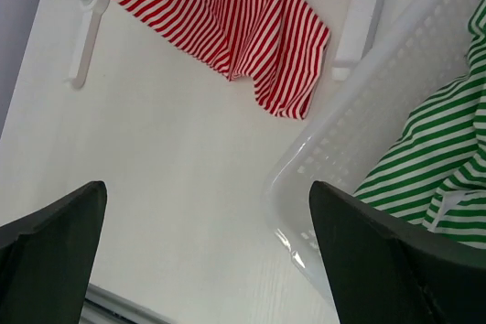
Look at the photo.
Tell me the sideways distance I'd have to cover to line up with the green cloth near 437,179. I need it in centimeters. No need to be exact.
Right: 19 centimeters.
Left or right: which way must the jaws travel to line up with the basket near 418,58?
Right.
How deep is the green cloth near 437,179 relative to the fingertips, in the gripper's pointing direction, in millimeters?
Approximately 81 millimeters.
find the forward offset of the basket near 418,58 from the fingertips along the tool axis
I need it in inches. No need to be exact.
Approximately 7 inches.
